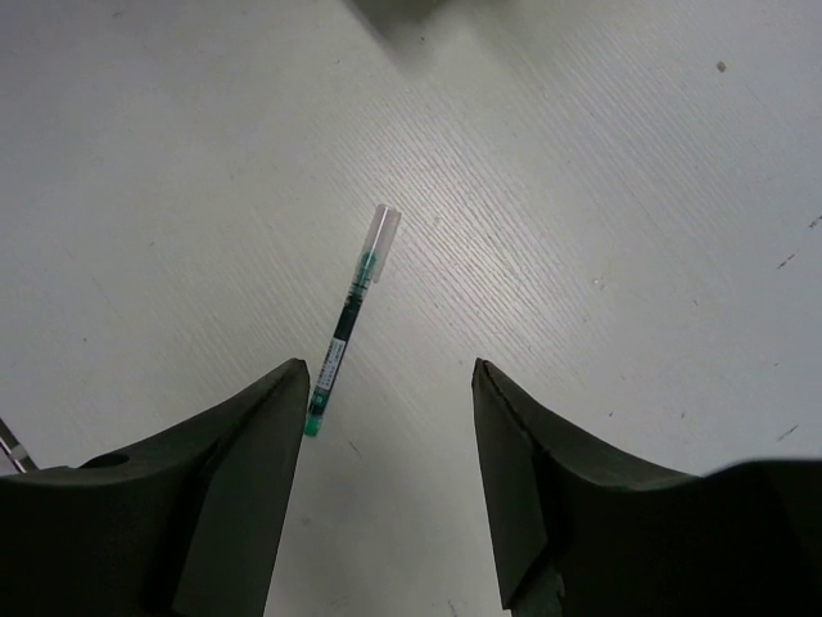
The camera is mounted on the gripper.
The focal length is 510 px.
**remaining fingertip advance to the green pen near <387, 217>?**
Approximately 155 millimeters.

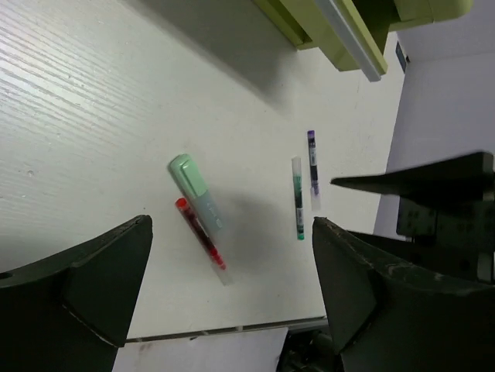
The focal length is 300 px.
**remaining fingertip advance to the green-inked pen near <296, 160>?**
Approximately 257 millimeters.

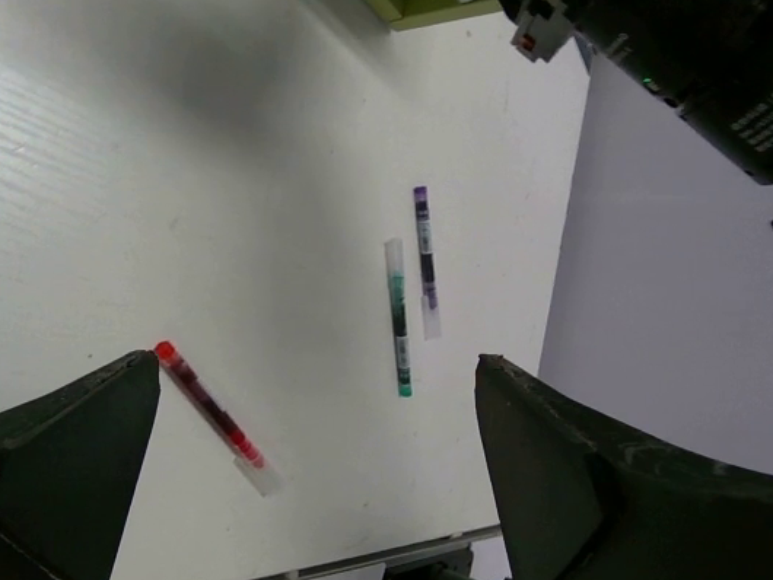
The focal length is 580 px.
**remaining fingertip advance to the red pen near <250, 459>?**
Approximately 68 millimeters.

